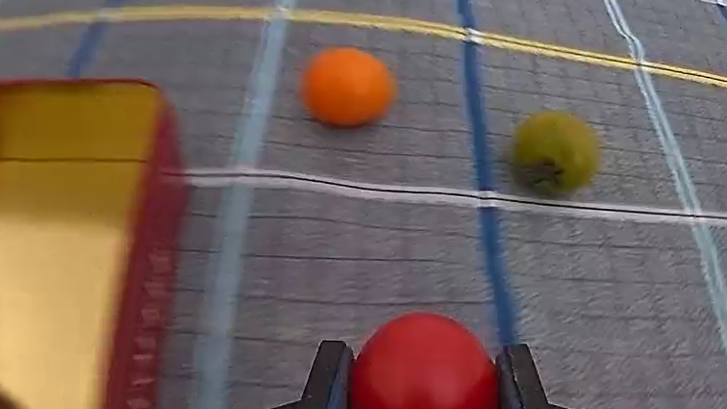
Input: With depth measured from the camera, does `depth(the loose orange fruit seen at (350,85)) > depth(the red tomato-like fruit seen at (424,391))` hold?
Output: yes
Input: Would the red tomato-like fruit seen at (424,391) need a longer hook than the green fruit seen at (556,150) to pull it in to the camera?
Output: no
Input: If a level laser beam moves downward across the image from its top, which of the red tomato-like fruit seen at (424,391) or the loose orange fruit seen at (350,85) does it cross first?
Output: the loose orange fruit
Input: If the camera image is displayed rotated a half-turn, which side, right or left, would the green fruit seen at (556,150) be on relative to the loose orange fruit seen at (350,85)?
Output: left
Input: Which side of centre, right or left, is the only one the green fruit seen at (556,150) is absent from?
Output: left
